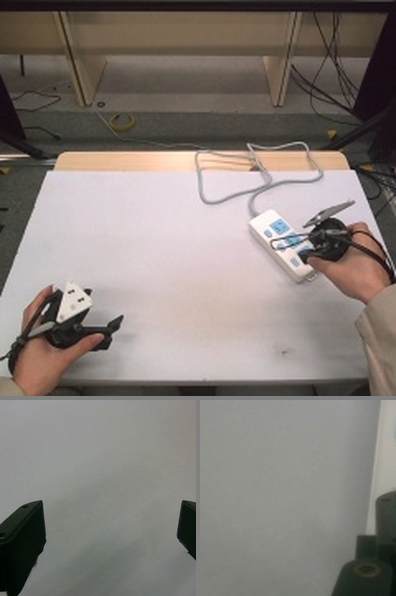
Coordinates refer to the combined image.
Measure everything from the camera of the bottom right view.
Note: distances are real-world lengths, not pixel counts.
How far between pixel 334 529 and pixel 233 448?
0.074 metres

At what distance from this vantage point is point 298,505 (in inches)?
7.09

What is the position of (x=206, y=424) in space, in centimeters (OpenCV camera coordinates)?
(-5.0, -4.2, 20.0)

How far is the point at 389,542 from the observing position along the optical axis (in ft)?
0.257

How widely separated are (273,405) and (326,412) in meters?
0.031

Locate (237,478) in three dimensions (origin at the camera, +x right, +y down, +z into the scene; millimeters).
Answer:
(-32, -11, 190)

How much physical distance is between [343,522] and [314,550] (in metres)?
0.021

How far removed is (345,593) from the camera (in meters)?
0.064

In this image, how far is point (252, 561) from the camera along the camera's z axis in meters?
0.178

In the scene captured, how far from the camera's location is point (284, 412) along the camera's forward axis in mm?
193

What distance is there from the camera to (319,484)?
7.09 inches

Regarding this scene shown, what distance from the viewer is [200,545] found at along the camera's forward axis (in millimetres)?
185

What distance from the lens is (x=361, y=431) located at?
0.182 metres

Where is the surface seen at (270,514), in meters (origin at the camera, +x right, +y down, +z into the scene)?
(-0.014, 0.009, 0.182)

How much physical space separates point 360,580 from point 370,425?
0.133 m

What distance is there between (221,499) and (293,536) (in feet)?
0.147

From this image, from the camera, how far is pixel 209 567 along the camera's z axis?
0.597 ft

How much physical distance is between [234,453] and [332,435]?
0.056 m
